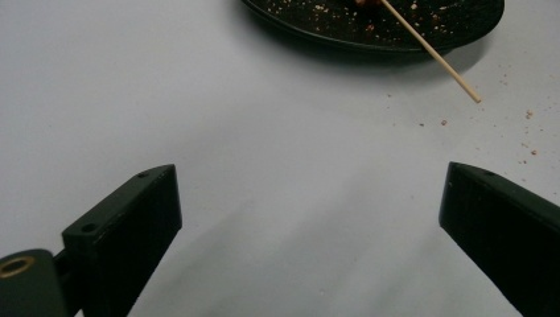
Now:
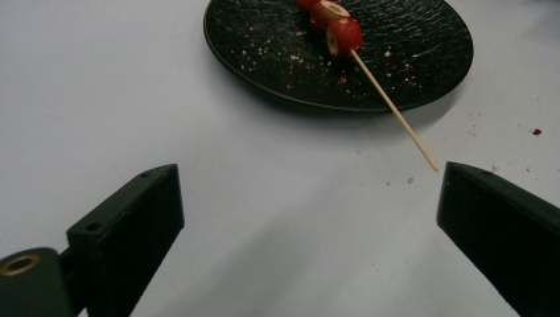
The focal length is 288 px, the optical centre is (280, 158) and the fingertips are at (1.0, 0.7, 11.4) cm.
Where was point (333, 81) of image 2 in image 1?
[360, 28]
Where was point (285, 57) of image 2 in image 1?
[310, 7]
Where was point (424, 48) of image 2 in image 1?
[451, 1]
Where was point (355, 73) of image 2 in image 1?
[382, 23]
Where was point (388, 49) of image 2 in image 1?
[414, 2]
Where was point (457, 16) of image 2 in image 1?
out of view
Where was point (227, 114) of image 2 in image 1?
[253, 61]
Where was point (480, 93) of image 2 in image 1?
[508, 45]
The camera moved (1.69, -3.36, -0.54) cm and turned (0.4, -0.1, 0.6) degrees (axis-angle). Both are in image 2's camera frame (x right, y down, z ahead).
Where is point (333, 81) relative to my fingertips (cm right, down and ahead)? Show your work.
Match in image 1: (360, 28)
Lens distortion: small
With the camera's turn undone = (360, 28) rotated by (-0.4, 0.1, -0.6) degrees = (359, 30)
Parallax in y = 30 - 81 = -51 px
Pixels from centre = 30 - 158 = -128 px
Depth = (focal length * move down - pixels from centre * move ahead) / parallax = (288 * (-3.36) - (-128) * (-0.54)) / (-51) = (-967.68 - 69.12) / (-51) = -1036.8 / (-51) = 20.3 cm
Right of the camera = (x - centre x) * depth / focal length = (333 - 280) * 20.3 / 288 = 3.7 cm
Down from the camera = (y - centre y) * depth / focal length = (81 - 158) * 20.3 / 288 = -5.4 cm
From the fingertips = (right, down, depth) - fingertips = (3.7, -5.4, 20.3) - (1.0, 0.7, 11.4) = (2.7, -6.1, 8.9) cm
Would the fingertips close on that exact spot? no
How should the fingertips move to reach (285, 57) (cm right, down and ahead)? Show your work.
Match in image 1: (310, 7)
Lens distortion: small
With the camera's turn undone = (310, 7) rotated by (-0.4, 0.1, -0.6) degrees = (309, 9)
Parallax in y = 9 - 57 = -48 px
Pixels from centre = 9 - 158 = -149 px
Depth = (focal length * move down - pixels from centre * move ahead) / parallax = (288 * (-3.36) - (-149) * (-0.54)) / (-48) = (-967.68 - 80.46) / (-48) = -1048.14 / (-48) = 21.8 cm
Right of the camera = (x - centre x) * depth / focal length = (285 - 280) * 21.8 / 288 = 0.4 cm
Down from the camera = (y - centre y) * depth / focal length = (57 - 158) * 21.8 / 288 = -7.6 cm
From the fingertips = (right, down, depth) - fingertips = (0.4, -7.6, 21.8) - (1.0, 0.7, 11.4) = (-0.6, -8.3, 10.4) cm
Would the fingertips close on that exact spot? no
